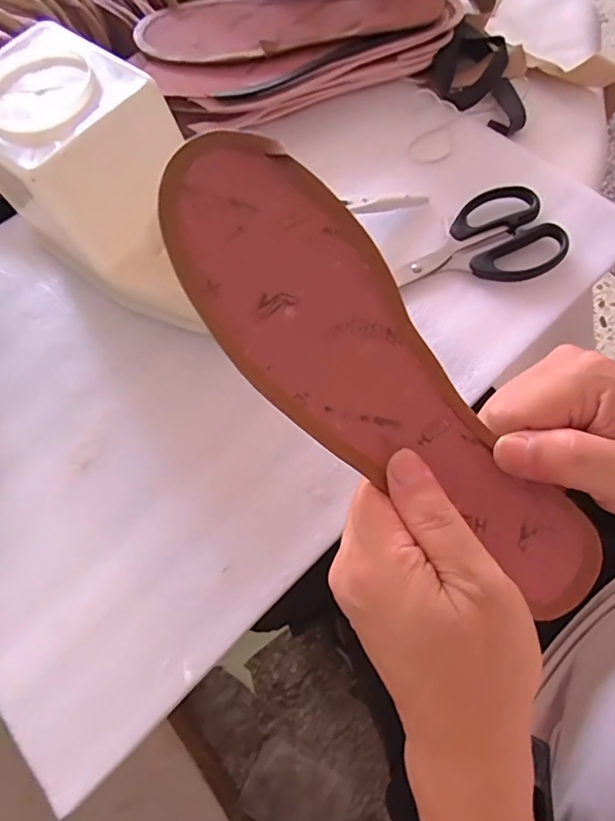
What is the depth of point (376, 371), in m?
0.220
